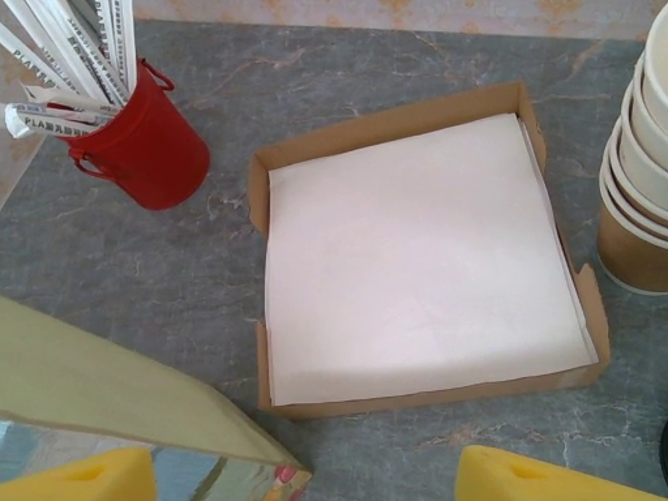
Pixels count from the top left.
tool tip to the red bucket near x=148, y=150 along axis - 36.7 cm
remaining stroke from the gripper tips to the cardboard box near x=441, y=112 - 33.1 cm
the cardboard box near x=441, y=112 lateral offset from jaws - 10.4 cm right
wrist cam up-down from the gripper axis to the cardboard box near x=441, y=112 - 1.6 cm up
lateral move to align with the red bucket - 13.2 cm left
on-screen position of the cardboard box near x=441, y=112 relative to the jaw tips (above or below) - above
